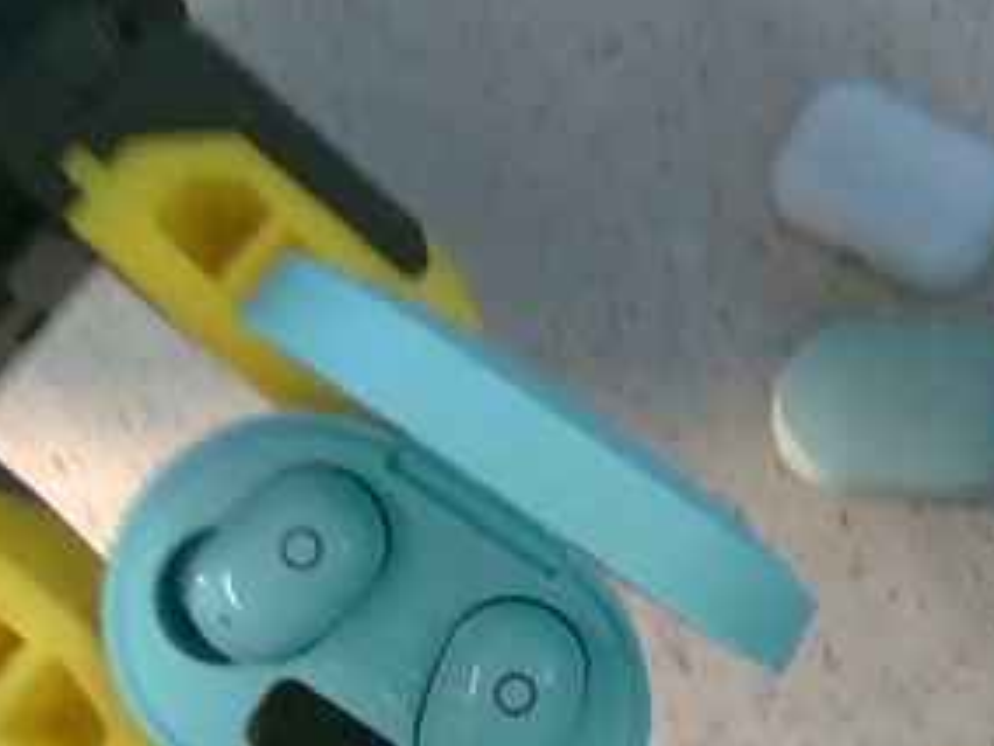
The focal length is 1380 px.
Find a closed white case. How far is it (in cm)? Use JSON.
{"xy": [897, 183], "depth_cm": 34.9}
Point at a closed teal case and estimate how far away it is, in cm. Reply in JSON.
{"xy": [904, 408], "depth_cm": 32.4}
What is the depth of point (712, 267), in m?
0.366
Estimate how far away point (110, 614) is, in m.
0.138
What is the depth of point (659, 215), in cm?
37.2
